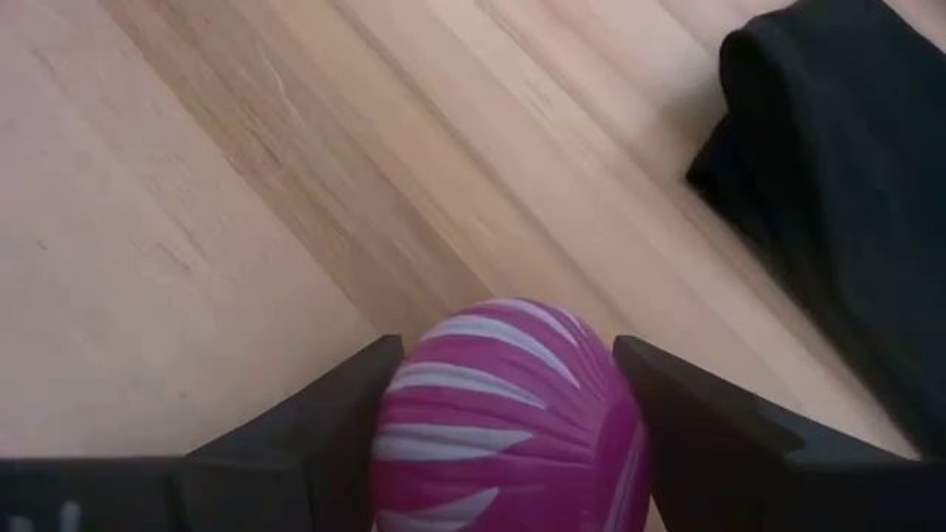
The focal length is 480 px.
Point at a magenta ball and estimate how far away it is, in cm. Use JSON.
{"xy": [510, 451], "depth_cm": 7.3}
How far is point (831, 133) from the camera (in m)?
0.131
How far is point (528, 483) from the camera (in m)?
0.072
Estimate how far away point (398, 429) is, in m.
0.077
